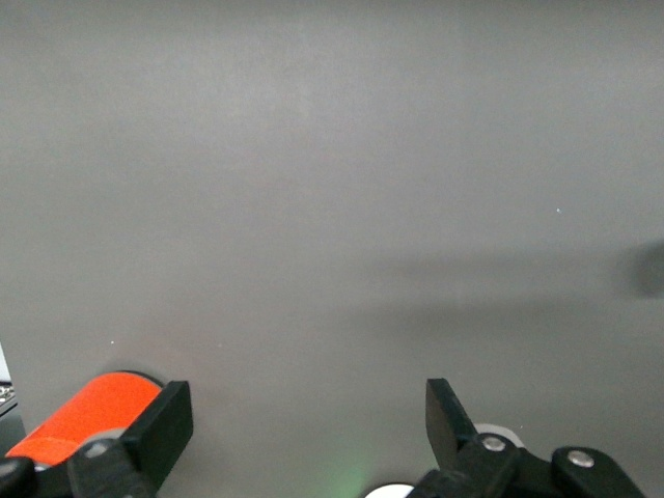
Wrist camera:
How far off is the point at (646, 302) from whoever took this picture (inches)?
Around 22.8 inches
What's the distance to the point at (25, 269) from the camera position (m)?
Around 0.646 metres
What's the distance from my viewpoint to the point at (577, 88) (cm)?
Around 52.2 centimetres
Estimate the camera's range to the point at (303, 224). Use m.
Around 0.592 metres
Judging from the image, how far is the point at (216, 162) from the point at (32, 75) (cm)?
Around 29.1 centimetres
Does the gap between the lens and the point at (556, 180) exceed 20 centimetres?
Yes
